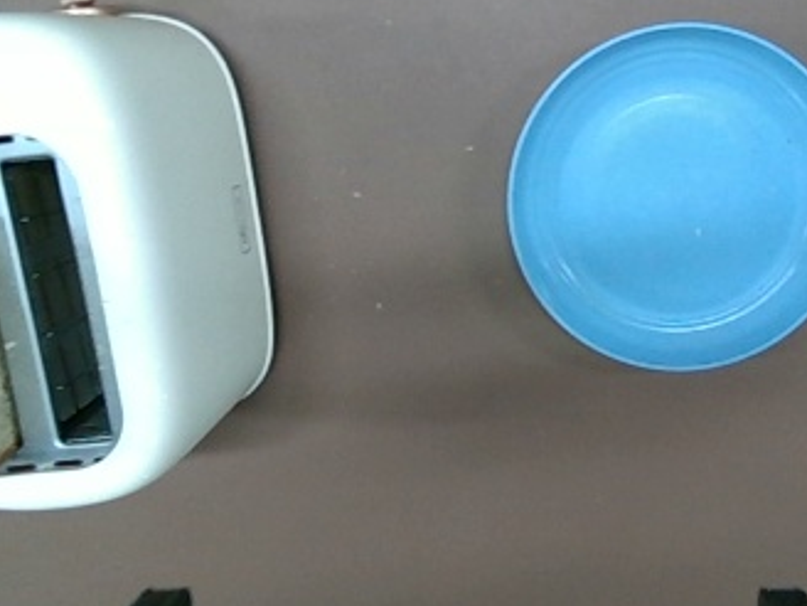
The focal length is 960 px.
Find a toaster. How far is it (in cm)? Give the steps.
Position in the image: (84, 126)
Edges: (14, 14), (110, 497)
Size in the image = sqrt((110 - 14)**2 + (497 - 14)**2) = 492 px
Actual size ~ 21.5 cm
Depth = focal length * actual size / size in the image = 960 * 21.5 / 492 = 42.0 cm
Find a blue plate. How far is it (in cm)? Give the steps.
Position in the image: (687, 168)
Edges: (561, 75), (805, 319)
Size in the image = sqrt((805 - 561)**2 + (319 - 75)**2) = 345 px
Actual size ~ 19.9 cm
Depth = focal length * actual size / size in the image = 960 * 19.9 / 345 = 55.4 cm
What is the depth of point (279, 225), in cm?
56.9
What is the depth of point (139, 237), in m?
0.414
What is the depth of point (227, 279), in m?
0.497
